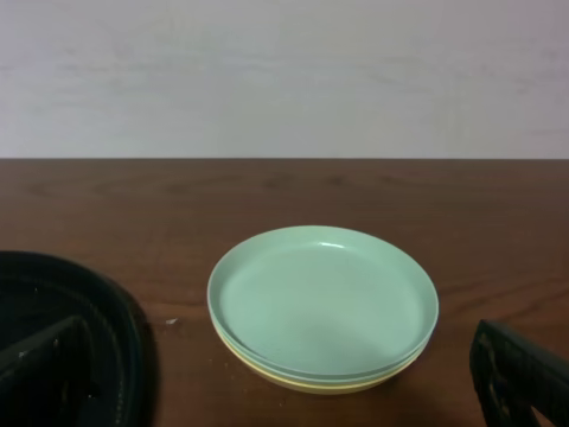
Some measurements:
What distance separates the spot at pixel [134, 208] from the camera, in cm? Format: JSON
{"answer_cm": 48.3}
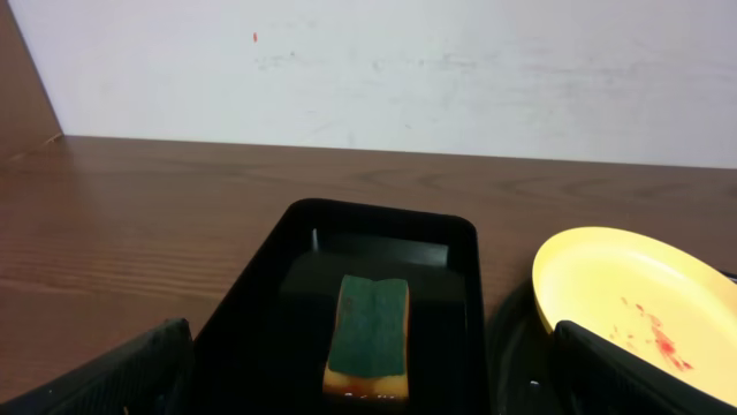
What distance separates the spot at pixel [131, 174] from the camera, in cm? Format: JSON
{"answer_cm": 51.5}
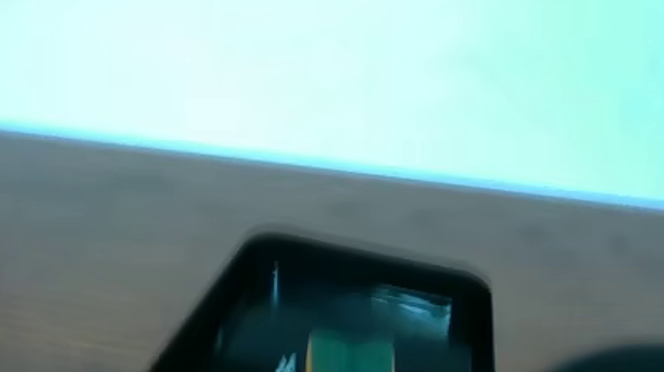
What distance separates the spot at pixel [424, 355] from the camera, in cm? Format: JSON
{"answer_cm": 35.2}
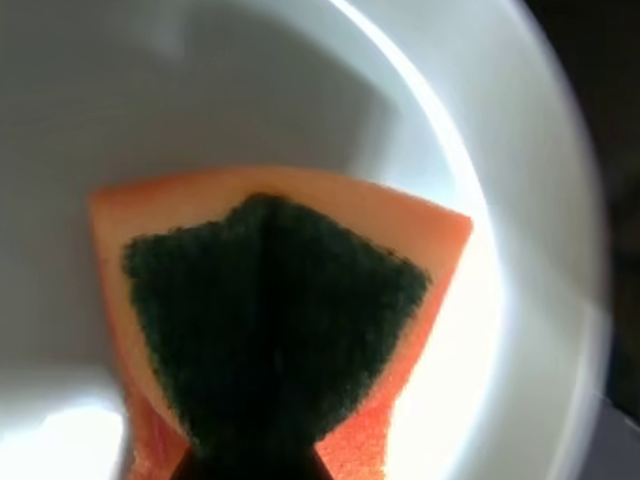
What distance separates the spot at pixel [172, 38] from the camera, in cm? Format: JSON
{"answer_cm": 9.9}
